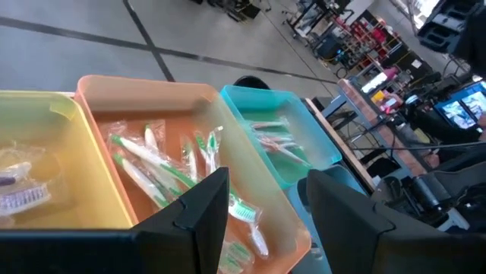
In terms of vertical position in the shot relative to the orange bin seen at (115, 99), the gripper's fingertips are further down.
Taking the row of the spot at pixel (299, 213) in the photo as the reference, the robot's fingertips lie above it.
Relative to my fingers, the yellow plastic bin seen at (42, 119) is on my left.
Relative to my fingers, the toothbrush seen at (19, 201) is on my left.
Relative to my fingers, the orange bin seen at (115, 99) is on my left.
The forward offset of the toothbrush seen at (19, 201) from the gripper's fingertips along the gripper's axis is 59 millimetres.
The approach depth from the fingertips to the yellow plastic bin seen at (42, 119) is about 102 millimetres.
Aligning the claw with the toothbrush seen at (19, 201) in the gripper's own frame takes 180 millimetres to the left and 51 millimetres down.
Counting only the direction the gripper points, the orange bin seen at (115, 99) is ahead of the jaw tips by 173 millimetres.
